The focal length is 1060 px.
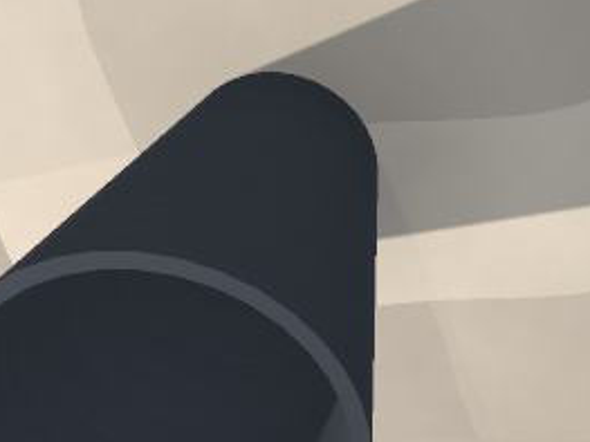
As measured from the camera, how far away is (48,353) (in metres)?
0.206

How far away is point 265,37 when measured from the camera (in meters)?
0.255

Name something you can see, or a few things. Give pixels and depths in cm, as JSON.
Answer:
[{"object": "cup", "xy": [182, 364], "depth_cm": 23.5}]

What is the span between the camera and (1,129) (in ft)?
0.914

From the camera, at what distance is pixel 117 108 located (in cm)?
27.0

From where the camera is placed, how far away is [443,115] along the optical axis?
0.839 feet

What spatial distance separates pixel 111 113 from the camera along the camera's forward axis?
0.271 m

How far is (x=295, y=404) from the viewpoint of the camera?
8.65 inches

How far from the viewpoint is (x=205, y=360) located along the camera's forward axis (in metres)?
0.238
